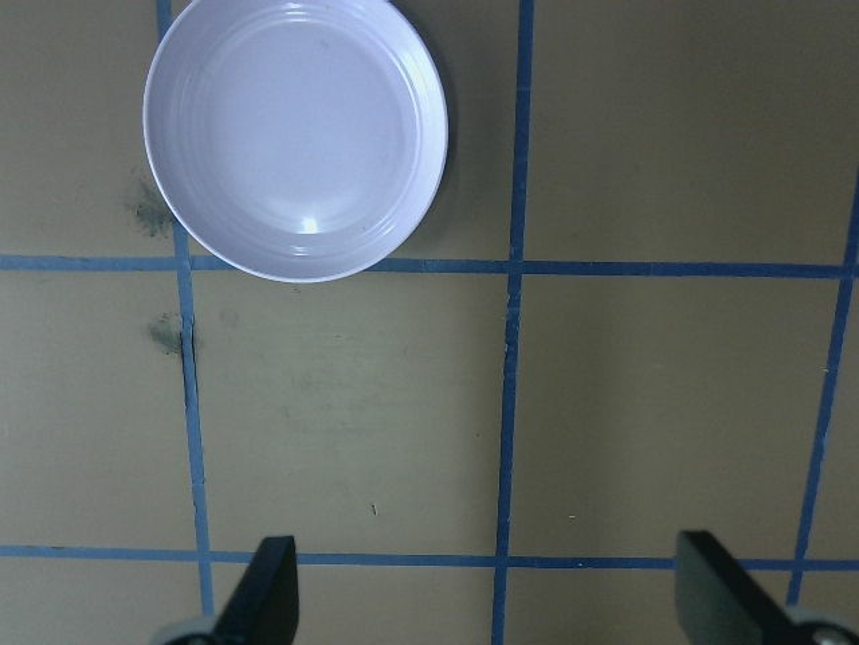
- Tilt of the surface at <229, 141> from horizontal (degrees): 5
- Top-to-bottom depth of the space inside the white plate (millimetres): 23
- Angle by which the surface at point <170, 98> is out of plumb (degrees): 55
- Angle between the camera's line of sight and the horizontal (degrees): 77
